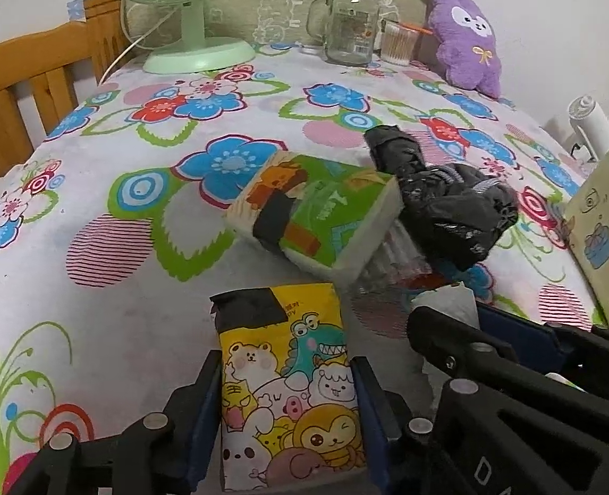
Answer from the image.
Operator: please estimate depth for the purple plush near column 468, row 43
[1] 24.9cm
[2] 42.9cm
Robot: [2]
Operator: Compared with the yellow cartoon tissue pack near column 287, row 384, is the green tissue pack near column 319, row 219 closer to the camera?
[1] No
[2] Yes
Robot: [1]
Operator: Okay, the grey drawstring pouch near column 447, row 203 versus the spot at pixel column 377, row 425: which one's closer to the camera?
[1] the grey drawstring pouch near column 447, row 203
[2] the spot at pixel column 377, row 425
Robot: [2]
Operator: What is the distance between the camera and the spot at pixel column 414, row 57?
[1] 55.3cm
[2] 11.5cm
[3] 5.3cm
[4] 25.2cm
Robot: [1]
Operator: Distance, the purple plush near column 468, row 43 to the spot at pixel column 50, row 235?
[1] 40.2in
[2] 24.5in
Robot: [2]
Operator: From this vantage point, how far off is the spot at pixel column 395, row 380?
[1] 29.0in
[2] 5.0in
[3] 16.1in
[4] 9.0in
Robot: [2]
